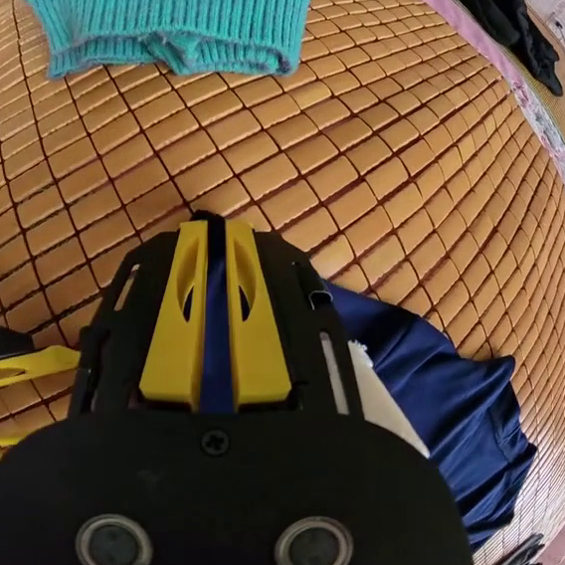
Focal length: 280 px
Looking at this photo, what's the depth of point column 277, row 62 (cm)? ~15.4 cm
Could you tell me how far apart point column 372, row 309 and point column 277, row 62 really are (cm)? ~16.9 cm
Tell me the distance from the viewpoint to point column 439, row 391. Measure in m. ~0.154 m
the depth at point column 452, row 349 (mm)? ~154 mm
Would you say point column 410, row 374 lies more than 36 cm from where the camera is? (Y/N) N
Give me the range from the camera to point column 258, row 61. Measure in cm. ~14.9 cm
